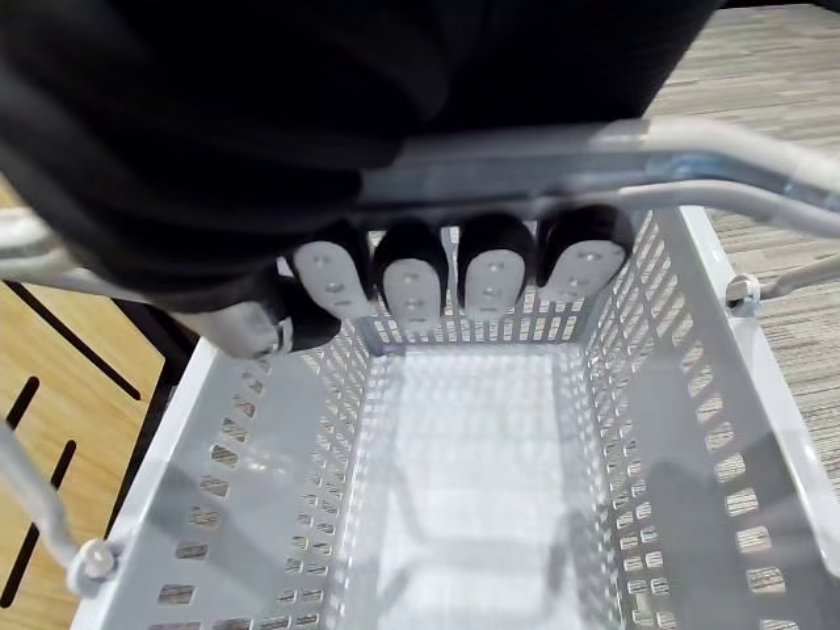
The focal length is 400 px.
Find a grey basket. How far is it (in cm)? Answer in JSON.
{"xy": [599, 462], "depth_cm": 32.2}
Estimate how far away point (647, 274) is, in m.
0.242
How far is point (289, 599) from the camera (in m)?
0.247
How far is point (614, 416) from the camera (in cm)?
30.1
